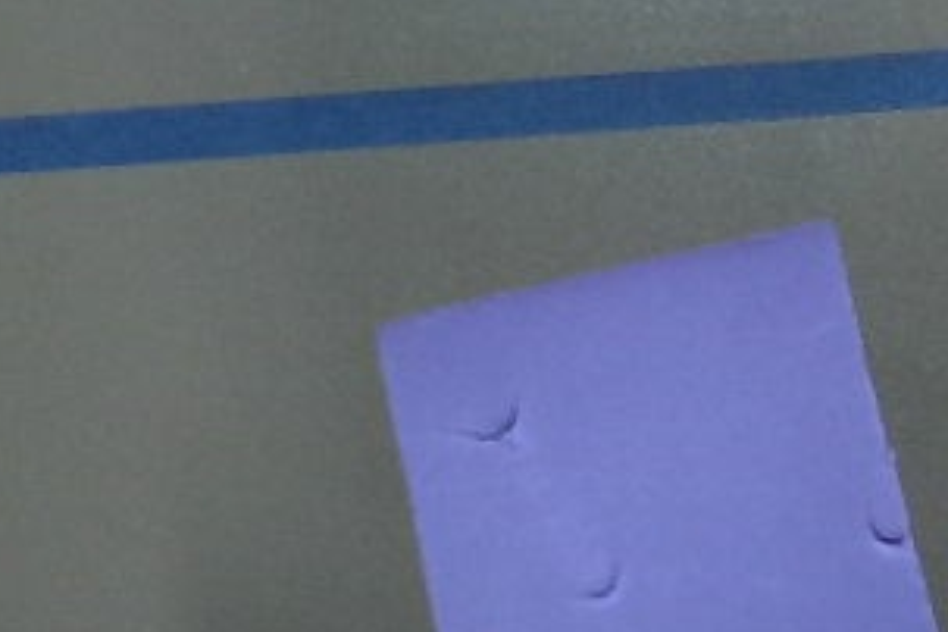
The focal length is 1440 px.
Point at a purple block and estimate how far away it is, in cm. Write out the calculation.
Pixel: (661, 520)
Edges: (422, 554), (885, 446)
Size in pixels = √((885 - 422)² + (554 - 446)²) = 475 px
Physical size ≈ 6.0 cm
Distance = focal length · physical size / size in pixels = 1440 · 6.0 / 475 = 18.2 cm
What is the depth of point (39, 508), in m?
0.249
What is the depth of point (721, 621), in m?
0.180
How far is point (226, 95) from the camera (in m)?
0.254
